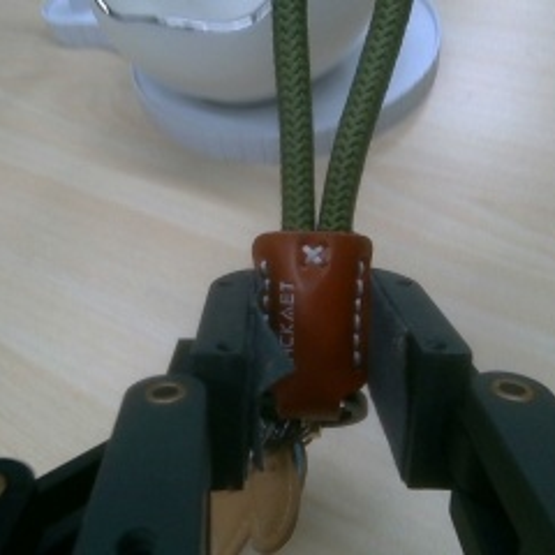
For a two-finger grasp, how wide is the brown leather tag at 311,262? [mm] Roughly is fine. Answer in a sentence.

The brown leather tag at 311,262 measures 16 mm across.

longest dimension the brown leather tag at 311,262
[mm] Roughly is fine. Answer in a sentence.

Lengthwise, the brown leather tag at 311,262 comes in at around 32 mm.

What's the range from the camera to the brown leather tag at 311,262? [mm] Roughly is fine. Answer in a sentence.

In this image, the depth of the brown leather tag at 311,262 is roughly 78 mm.

